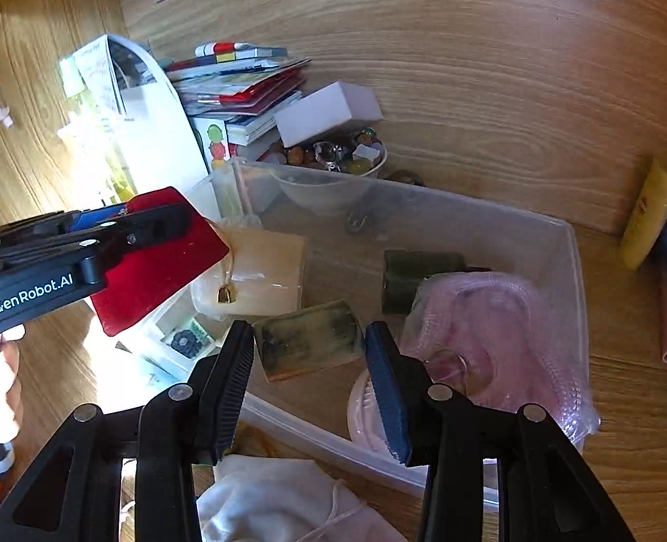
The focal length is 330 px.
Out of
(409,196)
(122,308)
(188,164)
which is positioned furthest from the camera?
(188,164)

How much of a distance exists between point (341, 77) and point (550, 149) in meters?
0.212

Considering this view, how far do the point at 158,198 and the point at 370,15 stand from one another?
0.776ft

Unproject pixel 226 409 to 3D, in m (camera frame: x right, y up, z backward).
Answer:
(-0.027, -0.037, -0.077)

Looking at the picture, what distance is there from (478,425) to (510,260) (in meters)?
0.158

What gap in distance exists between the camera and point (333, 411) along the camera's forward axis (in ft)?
0.583

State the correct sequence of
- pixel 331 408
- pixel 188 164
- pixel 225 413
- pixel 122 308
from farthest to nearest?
pixel 188 164 > pixel 331 408 > pixel 122 308 > pixel 225 413

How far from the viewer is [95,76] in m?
0.186

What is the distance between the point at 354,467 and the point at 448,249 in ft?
0.487

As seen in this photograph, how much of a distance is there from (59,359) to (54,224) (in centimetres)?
15.4

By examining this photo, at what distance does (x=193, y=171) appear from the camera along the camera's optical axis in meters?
0.272

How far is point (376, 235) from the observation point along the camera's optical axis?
0.797ft

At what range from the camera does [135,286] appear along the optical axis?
13.9 centimetres

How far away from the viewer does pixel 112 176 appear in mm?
294

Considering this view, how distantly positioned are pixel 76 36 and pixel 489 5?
0.472 meters

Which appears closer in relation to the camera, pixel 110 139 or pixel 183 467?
pixel 183 467

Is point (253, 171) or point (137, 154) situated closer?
point (253, 171)

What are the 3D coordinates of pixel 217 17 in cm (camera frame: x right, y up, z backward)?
(-12.4, 28.1, -26.5)

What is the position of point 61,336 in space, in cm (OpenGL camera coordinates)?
(-25.1, -6.7, -22.2)

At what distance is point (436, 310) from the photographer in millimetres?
142

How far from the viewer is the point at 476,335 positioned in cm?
12.2

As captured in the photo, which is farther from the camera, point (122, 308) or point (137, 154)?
point (137, 154)

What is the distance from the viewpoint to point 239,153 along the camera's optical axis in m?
0.261
